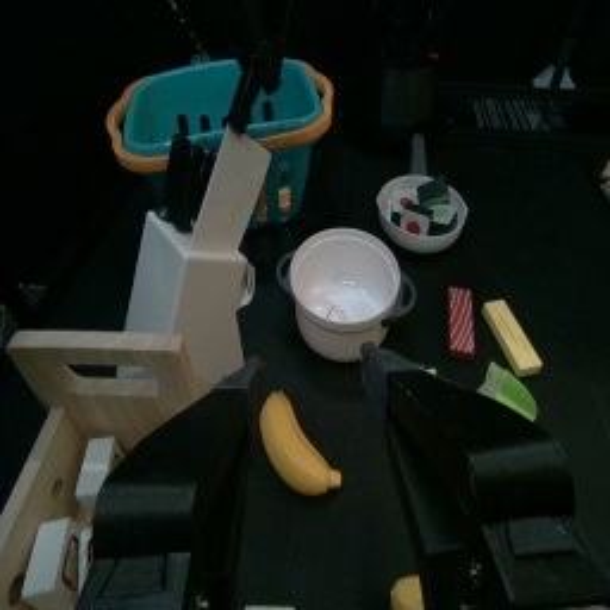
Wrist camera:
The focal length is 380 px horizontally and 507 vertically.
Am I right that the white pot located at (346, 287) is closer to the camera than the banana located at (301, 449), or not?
no

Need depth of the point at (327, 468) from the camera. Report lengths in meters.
0.31 meters

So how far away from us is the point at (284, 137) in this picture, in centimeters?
41 centimeters

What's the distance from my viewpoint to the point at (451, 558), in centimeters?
10 centimeters

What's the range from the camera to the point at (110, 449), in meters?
0.29 meters

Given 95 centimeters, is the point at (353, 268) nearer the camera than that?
yes

